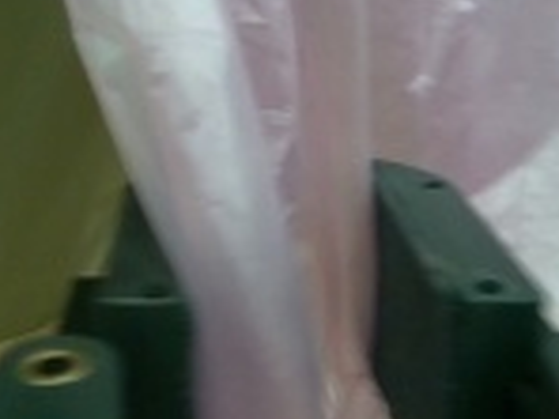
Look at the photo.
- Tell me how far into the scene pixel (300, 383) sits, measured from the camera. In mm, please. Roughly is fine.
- around 88 millimeters
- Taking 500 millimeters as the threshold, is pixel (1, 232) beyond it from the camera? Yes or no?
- no
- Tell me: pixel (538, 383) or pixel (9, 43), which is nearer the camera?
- pixel (538, 383)
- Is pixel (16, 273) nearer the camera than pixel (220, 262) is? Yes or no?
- no
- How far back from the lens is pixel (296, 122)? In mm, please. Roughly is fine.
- around 97 millimeters
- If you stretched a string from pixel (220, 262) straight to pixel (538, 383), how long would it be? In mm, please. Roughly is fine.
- around 31 millimeters
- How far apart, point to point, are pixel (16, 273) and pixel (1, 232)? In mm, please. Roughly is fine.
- around 20 millimeters
